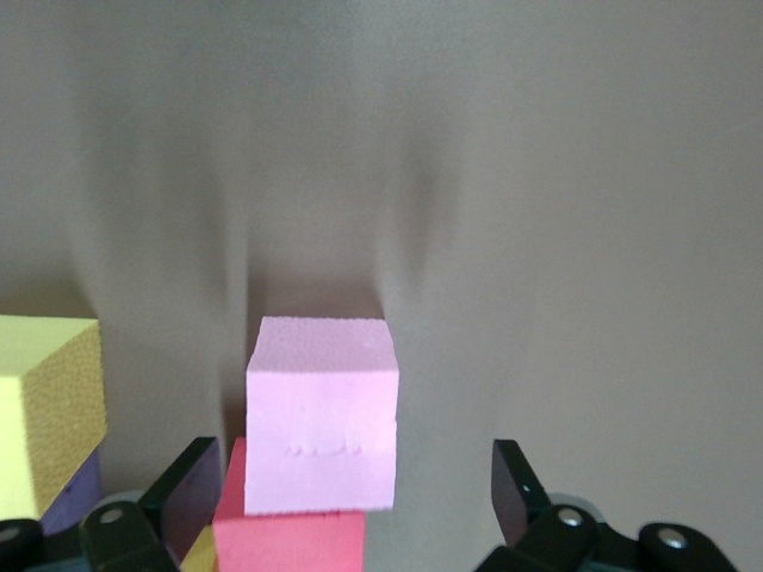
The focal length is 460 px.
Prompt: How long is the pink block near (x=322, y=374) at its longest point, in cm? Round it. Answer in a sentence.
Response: It's about 8 centimeters long.

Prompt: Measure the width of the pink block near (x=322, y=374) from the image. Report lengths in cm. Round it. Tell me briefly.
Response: About 5 centimeters, judging by the image.

